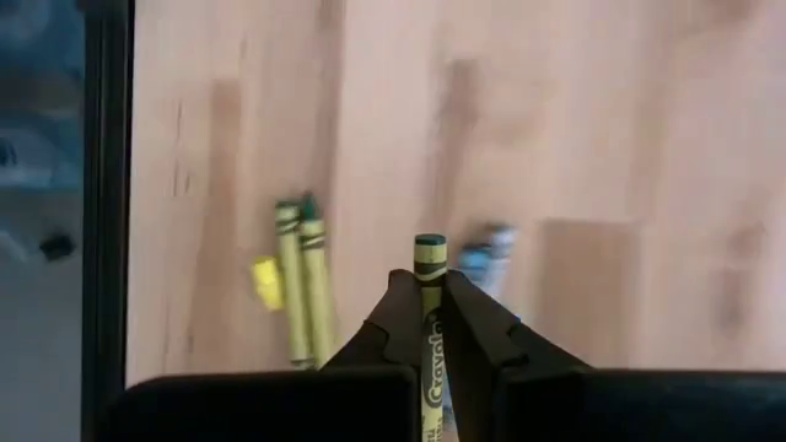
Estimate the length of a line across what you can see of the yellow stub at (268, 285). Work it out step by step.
Real size ≈ 2.4 cm
Edges: (262, 257), (273, 309)
Size in pixels = √((273 − 262)² + (309 − 257)²) = 53 px
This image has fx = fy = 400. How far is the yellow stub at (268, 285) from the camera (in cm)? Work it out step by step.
Depth = focal length × real size / size in pixels = 400 × 2.4 / 53 = 18.1 cm
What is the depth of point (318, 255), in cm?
16.7
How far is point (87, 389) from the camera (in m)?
0.183
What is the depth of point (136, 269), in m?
0.177
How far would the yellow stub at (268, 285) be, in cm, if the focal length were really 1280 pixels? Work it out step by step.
Depth = focal length × real size / size in pixels = 1280 × 2.4 / 53 = 58.0 cm
